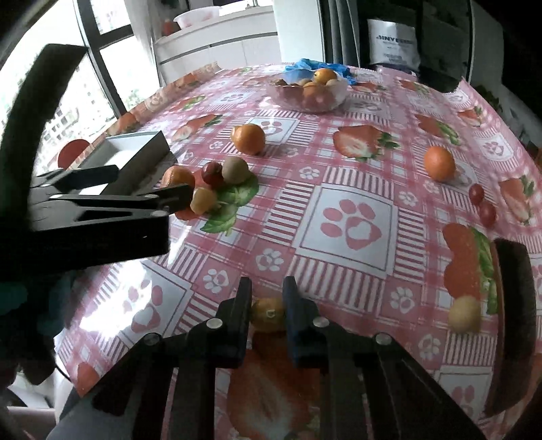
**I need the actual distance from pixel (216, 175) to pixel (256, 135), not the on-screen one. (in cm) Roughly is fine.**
Around 6 cm.

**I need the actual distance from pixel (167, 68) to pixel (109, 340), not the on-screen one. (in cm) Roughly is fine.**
Around 199 cm.

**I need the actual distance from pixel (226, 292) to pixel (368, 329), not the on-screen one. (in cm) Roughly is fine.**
Around 9 cm.

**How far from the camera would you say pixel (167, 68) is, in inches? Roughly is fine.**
Around 48 in.

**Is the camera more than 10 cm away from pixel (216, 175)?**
Yes.

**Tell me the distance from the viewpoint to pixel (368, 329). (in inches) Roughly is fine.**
Around 4 in.

